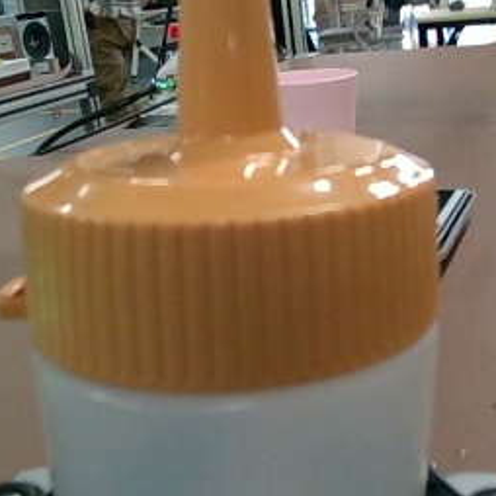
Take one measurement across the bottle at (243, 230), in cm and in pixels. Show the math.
Real size ≈ 5.0 cm
Opposite edges: (24, 230), (432, 230)
Size in pixels = 432 − 24 = 408 px
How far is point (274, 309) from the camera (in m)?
0.083
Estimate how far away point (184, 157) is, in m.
0.096
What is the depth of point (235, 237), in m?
0.082
